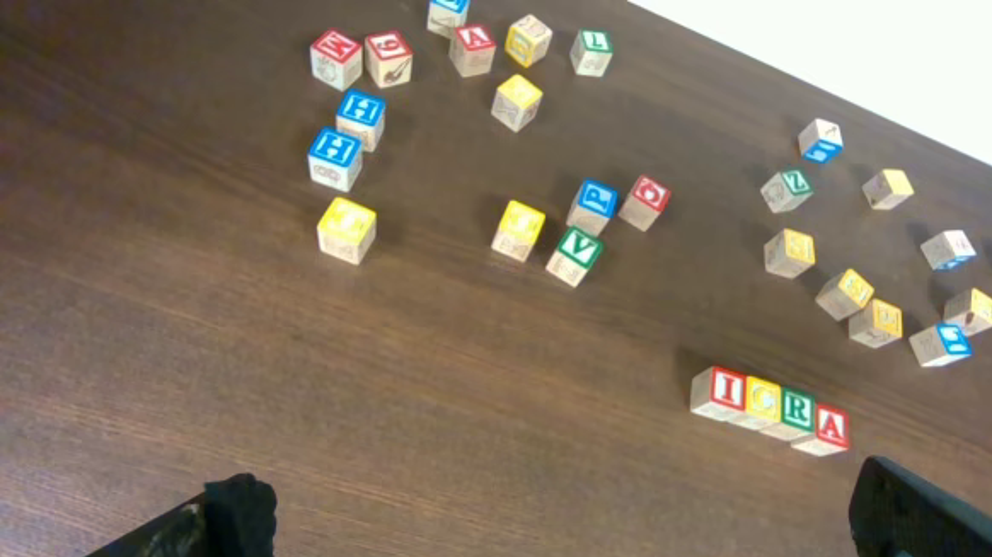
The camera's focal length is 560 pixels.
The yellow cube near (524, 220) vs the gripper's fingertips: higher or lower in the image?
higher
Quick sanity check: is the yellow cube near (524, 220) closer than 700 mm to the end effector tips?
yes
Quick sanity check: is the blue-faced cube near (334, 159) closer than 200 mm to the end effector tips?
no
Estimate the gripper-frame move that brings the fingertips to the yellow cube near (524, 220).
left 17 mm, down 54 mm, forward 338 mm
